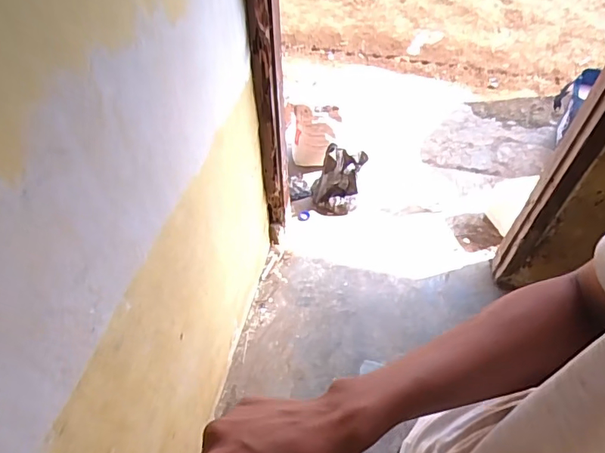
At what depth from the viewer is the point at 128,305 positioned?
77.2cm

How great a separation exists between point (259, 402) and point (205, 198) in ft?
2.38

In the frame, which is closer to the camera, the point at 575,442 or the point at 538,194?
the point at 575,442

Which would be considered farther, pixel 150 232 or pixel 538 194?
pixel 538 194

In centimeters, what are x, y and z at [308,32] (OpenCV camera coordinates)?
(3.1, -102.9, 254.0)

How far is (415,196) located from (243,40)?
1082 millimetres

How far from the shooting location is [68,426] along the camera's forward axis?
2.175ft

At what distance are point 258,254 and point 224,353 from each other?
1.231ft

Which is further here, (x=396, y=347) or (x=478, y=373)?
(x=396, y=347)

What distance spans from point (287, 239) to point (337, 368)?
19.67 inches

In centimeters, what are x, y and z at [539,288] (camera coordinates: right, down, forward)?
(19.8, 5.2, 39.6)

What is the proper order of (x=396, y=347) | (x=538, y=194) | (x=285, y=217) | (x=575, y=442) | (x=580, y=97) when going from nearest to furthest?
(x=575, y=442) → (x=538, y=194) → (x=396, y=347) → (x=285, y=217) → (x=580, y=97)

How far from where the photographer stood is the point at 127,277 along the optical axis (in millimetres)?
757

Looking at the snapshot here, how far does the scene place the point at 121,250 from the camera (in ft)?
2.41

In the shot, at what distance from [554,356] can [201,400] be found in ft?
3.44

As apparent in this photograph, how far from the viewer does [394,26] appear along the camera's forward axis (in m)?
2.71

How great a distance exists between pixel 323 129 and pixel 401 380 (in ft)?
5.14

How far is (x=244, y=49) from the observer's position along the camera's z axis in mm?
1065

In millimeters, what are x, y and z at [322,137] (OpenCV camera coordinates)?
(79, -347, 1870)

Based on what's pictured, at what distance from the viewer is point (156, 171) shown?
0.80 metres

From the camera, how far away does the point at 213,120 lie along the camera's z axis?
3.217ft

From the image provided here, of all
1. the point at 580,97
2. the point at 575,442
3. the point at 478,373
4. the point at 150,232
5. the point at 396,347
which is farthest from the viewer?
the point at 580,97

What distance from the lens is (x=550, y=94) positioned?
2.47 metres
